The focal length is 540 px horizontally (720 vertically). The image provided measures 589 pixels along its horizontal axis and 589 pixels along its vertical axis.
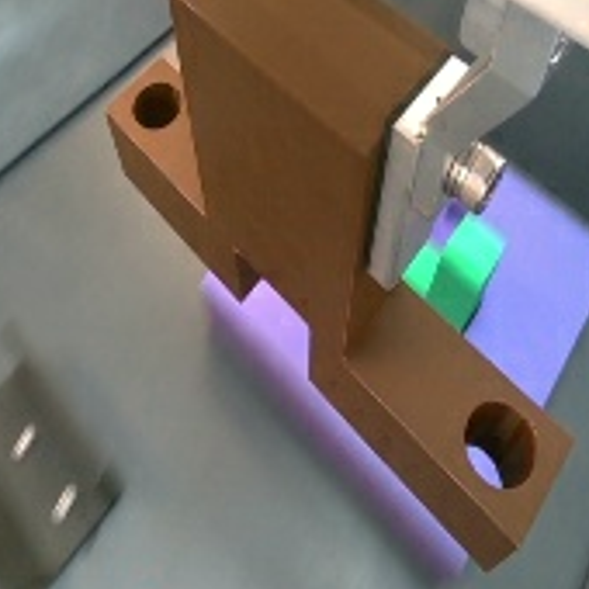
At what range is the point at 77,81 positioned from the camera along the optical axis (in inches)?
20.92

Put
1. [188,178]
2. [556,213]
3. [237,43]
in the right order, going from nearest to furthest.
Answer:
[237,43] < [188,178] < [556,213]

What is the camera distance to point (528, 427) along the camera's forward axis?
0.531ft

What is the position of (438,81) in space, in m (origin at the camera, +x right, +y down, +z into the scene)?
(0.030, -0.033, 0.112)

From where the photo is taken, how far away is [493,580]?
38.5 centimetres

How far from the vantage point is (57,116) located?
0.522 meters

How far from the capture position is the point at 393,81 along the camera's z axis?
11.3 centimetres

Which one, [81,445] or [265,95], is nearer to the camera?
[265,95]

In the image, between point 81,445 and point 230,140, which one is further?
point 81,445

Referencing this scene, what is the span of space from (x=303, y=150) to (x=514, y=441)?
10.2 centimetres

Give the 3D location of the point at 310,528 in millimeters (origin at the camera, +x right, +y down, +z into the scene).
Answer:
(11, 126, 392)

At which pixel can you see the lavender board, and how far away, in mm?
(549, 313), 408 mm

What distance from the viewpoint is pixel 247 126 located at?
13.2cm

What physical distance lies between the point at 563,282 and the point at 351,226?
355 mm

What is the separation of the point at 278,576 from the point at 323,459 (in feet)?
0.235

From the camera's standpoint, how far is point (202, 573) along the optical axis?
377mm

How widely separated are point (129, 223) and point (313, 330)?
36.0 cm

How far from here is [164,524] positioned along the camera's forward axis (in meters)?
0.388
